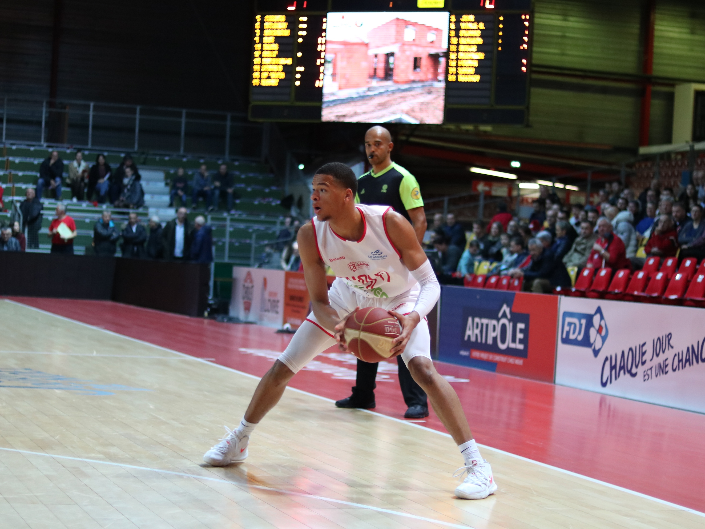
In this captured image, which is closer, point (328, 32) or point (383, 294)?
point (383, 294)

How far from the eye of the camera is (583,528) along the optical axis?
403 cm

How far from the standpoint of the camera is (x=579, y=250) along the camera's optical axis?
1332 cm

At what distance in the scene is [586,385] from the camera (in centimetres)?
970

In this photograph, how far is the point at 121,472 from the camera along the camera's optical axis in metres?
4.58

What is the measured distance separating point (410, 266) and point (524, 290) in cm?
813

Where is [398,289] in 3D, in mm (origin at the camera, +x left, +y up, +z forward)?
(-272, -150, 5005)

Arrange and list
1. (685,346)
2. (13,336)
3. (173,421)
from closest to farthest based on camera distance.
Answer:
(173,421) < (685,346) < (13,336)

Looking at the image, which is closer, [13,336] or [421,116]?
[13,336]

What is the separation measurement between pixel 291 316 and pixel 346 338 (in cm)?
1073

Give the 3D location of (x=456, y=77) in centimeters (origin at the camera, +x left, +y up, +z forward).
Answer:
(-166, 297, 1346)

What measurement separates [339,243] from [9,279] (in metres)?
17.0

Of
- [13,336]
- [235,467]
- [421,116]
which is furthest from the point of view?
[421,116]

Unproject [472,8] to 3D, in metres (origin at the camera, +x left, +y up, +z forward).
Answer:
(-1.90, 4.07, 13.45)

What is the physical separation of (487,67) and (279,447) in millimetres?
9290

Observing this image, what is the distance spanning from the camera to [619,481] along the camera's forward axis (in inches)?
202

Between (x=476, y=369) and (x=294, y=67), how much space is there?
6128 millimetres

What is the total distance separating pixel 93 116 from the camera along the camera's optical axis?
24.9 metres

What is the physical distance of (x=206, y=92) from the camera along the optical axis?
25762 mm

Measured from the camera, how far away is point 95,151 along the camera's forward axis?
24063 mm

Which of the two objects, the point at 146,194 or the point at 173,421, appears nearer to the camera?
the point at 173,421

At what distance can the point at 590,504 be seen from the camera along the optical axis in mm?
4496

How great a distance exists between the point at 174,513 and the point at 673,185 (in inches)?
664
